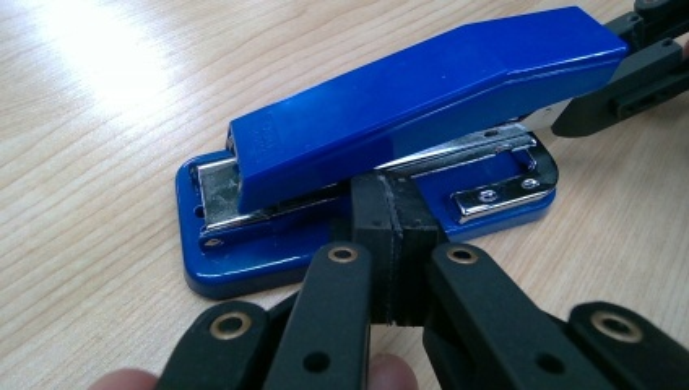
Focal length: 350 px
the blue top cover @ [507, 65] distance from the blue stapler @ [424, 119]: 0.025m
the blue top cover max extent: 0.106m
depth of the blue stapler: 0.088m
